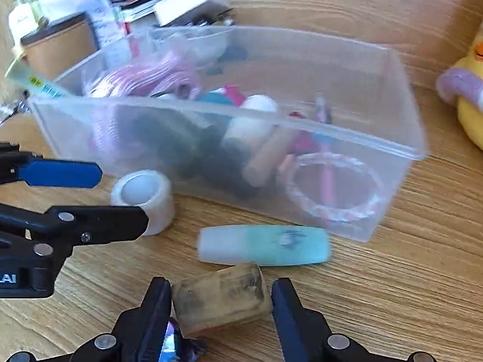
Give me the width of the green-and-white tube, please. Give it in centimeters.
2.3 cm
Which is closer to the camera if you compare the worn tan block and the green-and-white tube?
the worn tan block
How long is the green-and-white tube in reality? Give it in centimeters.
7.4 cm
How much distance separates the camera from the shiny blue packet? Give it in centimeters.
12.5 cm
